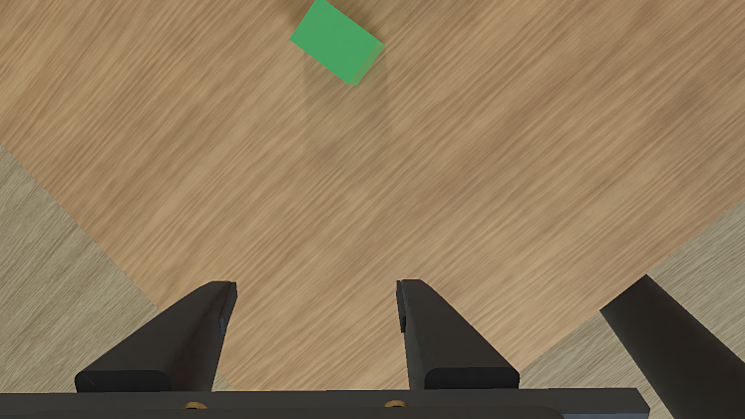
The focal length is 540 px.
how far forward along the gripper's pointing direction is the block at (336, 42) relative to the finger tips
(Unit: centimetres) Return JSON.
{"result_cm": 27.9}
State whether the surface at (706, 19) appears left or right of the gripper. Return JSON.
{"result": "right"}
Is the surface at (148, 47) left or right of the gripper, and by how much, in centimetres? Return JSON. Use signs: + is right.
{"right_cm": -16.4}
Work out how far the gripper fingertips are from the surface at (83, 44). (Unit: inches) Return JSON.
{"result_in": 16.7}
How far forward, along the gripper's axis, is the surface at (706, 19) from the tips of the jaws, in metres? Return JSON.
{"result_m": 0.273}
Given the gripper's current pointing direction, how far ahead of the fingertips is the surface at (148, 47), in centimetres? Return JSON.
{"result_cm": 34.6}
